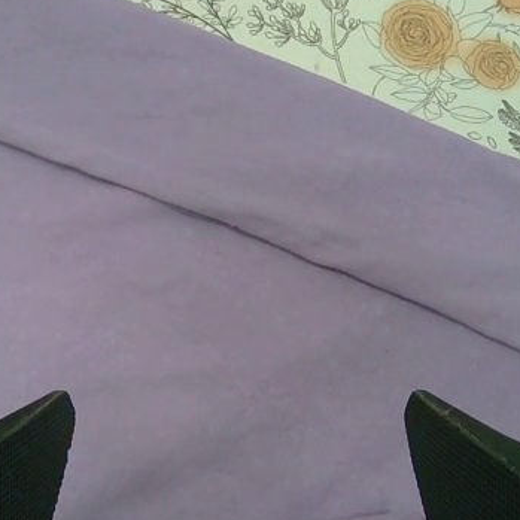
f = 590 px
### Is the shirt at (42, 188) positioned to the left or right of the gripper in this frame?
Left, judging by the image.

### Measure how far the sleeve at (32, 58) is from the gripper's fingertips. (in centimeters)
The gap is 22.3 centimeters.

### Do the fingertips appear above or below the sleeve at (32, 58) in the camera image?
The fingertips appear below the sleeve at (32, 58) in the camera image.

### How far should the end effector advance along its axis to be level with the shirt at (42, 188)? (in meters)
0.143 meters ahead.

